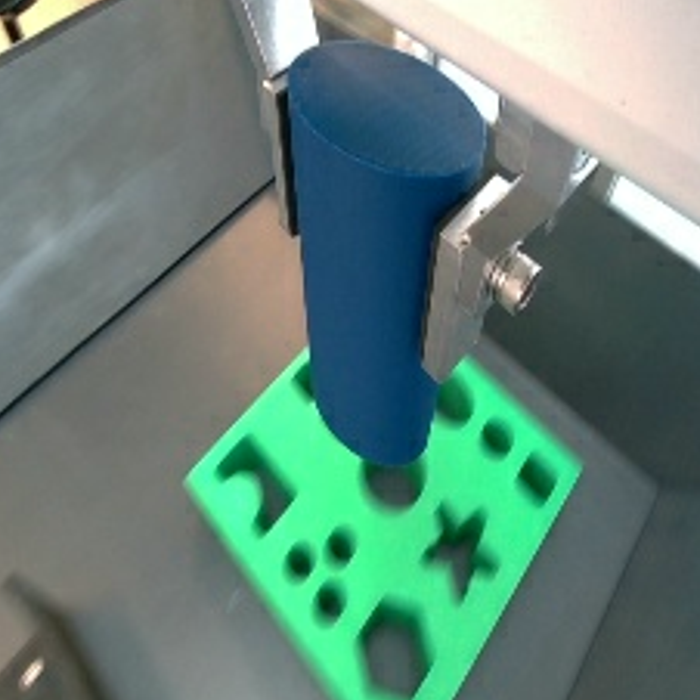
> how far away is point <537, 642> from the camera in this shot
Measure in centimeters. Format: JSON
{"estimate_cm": 38.0}
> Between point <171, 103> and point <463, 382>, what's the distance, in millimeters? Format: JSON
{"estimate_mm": 400}
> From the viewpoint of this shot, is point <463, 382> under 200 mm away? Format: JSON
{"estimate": false}
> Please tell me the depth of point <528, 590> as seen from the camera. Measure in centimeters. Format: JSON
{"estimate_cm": 39.8}
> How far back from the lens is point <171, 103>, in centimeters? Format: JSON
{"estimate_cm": 55.1}
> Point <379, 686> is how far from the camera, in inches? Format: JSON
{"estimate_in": 14.3}
